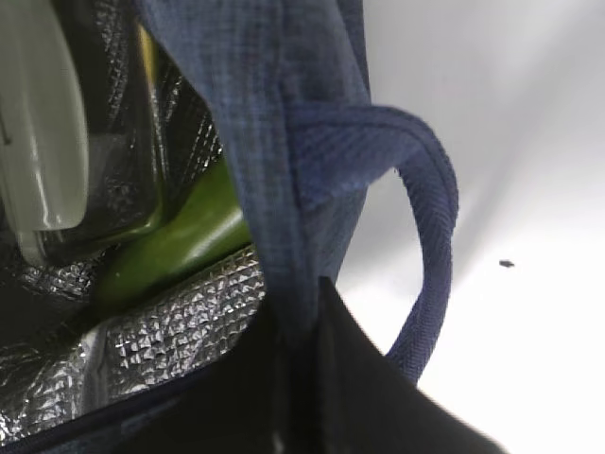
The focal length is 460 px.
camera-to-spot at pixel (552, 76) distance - 20 cm.
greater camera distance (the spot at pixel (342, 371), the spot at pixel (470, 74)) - The spot at pixel (470, 74).
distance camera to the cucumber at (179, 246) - 20 cm.
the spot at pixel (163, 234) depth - 20 cm.
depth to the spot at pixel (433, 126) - 22 cm.
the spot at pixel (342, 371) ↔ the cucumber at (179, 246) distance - 14 cm.
